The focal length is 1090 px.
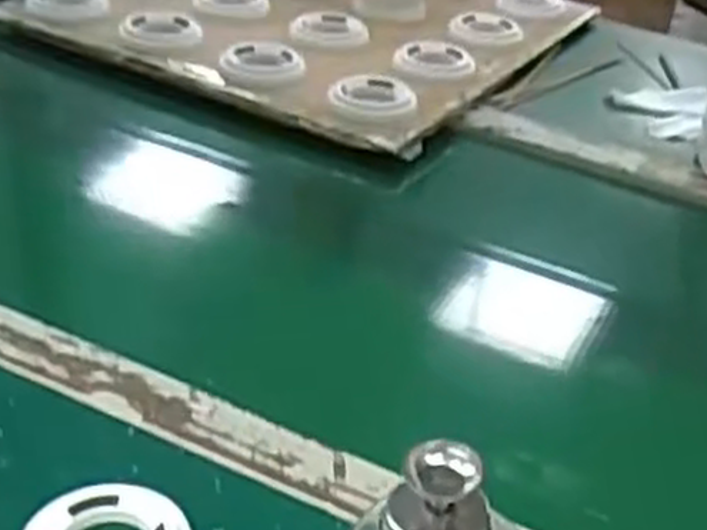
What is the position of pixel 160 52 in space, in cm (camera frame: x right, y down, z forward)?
(-17.2, -19.0, 100.4)

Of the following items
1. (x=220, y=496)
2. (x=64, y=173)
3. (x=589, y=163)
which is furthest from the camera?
(x=64, y=173)

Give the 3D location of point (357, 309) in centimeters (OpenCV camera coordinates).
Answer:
(0.4, 4.4, 108.7)

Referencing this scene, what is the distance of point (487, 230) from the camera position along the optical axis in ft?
3.519

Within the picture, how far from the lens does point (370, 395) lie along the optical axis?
3.581 ft

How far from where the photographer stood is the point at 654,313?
103.0 cm

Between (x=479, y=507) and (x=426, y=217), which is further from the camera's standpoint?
(x=426, y=217)

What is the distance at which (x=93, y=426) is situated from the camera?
0.558 meters

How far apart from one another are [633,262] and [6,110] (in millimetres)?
677

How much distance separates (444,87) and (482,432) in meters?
0.356

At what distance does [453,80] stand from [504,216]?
0.160 metres

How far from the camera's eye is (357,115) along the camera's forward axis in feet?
2.885

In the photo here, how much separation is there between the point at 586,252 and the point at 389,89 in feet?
0.879

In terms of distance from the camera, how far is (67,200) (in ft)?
3.971

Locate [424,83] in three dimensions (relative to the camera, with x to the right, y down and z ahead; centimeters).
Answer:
(6.3, -16.0, 97.0)

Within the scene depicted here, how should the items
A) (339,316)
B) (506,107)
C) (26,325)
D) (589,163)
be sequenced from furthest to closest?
1. (339,316)
2. (506,107)
3. (589,163)
4. (26,325)

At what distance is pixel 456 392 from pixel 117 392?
56.3 cm

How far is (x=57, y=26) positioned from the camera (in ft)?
3.388

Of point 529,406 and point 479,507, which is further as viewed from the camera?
point 529,406

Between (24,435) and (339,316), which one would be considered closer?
(24,435)

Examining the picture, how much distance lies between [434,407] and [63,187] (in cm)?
46.8

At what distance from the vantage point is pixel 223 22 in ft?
3.514

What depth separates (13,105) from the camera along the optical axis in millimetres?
1185
